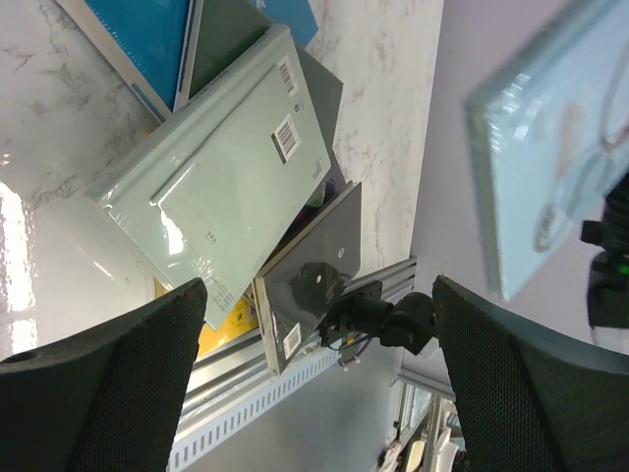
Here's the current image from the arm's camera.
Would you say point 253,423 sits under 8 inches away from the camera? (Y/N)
N
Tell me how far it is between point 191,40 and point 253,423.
about 17.4 inches
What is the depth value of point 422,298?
about 23.8 inches
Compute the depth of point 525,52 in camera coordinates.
about 5.6 inches
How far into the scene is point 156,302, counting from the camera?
about 4.6 inches
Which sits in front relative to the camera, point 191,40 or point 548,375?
point 548,375
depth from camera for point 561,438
about 2.6 inches
